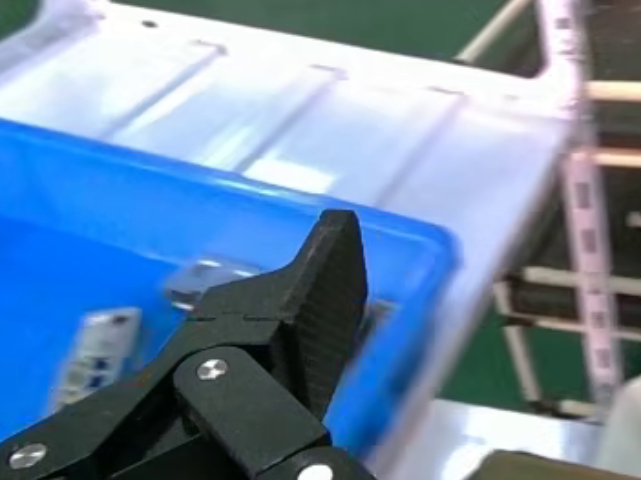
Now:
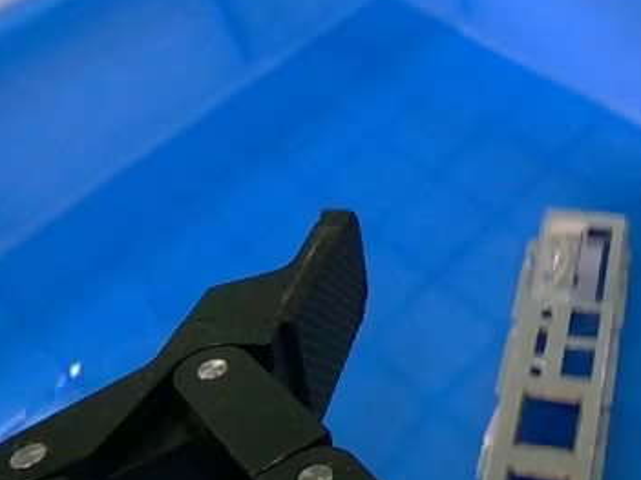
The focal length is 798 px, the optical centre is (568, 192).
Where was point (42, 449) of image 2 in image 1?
on the gripper
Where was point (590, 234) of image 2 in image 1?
[115, 320]
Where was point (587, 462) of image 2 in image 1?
hidden
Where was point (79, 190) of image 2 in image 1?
out of view
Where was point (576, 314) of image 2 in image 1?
[99, 363]
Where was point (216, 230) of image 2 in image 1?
out of view
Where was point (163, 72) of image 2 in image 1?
out of view
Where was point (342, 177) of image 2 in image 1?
out of view
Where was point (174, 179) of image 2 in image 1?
out of view
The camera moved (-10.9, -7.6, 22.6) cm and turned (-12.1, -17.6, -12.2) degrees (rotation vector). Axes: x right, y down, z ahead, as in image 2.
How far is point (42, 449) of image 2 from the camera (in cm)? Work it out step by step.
In image 1: it moves with the camera, so can't triangulate
Estimated depth ~ 9.3 cm
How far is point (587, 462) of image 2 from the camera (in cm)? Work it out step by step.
In image 1: hidden, so can't triangulate
Estimated depth ~ 19.3 cm
